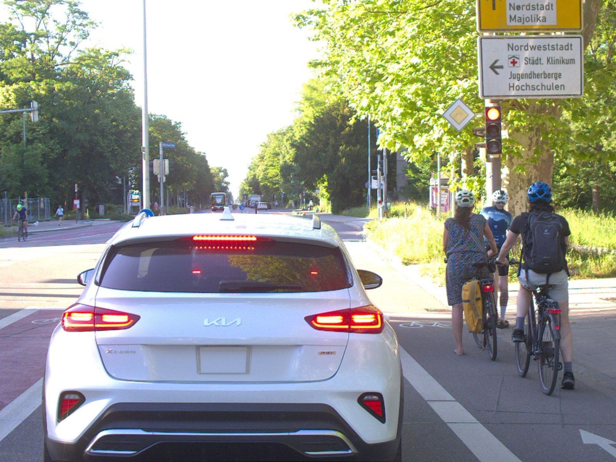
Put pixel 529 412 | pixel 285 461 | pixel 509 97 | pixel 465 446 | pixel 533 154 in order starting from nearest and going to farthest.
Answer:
pixel 285 461 < pixel 465 446 < pixel 529 412 < pixel 509 97 < pixel 533 154

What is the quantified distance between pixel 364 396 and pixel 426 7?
2226 centimetres

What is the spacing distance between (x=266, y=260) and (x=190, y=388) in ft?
2.54

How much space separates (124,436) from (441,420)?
13.2ft

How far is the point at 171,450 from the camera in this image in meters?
6.07

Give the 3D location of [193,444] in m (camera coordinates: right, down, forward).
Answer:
(-0.52, 0.97, 6.02)

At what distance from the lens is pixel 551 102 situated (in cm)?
2493

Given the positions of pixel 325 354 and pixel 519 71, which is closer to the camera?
pixel 325 354

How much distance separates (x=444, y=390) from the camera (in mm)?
11234

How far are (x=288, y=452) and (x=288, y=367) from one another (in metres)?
0.42

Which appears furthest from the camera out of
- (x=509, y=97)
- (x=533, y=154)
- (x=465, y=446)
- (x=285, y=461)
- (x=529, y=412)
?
(x=533, y=154)

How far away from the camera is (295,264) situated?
6.46 meters

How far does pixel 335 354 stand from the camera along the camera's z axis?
6176 millimetres

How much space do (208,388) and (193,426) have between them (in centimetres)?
19

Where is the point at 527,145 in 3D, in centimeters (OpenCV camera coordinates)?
(384, -149, 2318)

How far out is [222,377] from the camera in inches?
238

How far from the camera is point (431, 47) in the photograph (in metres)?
23.5

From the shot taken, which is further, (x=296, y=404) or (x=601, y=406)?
(x=601, y=406)

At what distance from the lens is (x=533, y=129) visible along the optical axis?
1015 inches

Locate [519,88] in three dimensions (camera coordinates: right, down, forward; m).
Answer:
(3.55, -2.37, 22.19)

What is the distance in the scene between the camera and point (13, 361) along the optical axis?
1292 centimetres

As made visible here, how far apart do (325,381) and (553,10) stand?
17.2 meters

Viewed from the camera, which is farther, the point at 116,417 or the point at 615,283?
the point at 615,283
